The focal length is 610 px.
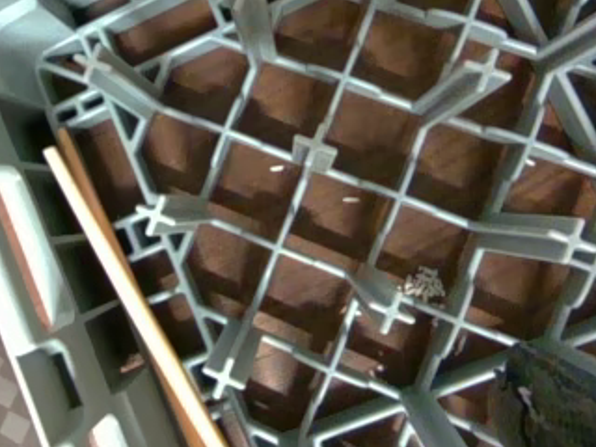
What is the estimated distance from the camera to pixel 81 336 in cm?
21.2

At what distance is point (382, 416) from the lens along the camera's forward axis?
10.23 inches

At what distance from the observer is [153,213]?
8.66 inches

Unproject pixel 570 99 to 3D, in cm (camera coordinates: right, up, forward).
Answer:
(10.6, 5.0, 25.9)

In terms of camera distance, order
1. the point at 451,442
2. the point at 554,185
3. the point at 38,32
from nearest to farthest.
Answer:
1. the point at 451,442
2. the point at 38,32
3. the point at 554,185

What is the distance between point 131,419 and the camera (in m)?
0.22

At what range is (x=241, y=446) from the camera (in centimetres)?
26.4

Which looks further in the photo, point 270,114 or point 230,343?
point 270,114

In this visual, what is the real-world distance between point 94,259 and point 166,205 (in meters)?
0.05

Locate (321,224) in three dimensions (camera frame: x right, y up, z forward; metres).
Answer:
(0.009, 0.000, 0.279)

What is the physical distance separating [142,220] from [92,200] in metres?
0.03

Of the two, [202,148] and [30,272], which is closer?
[30,272]

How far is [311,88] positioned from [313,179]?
42mm

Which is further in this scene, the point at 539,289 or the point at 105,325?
the point at 539,289

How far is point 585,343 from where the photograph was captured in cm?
27.6

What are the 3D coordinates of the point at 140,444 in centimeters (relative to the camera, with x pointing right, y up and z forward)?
(-5.8, -8.2, 22.2)

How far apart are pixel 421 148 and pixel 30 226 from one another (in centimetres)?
16.9

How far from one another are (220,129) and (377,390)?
0.12m

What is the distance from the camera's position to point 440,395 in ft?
0.85

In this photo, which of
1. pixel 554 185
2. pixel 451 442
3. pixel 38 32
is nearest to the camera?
pixel 451 442

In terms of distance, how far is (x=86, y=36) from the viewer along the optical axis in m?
0.26

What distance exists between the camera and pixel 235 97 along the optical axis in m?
0.28

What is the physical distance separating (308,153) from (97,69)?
9.1 centimetres
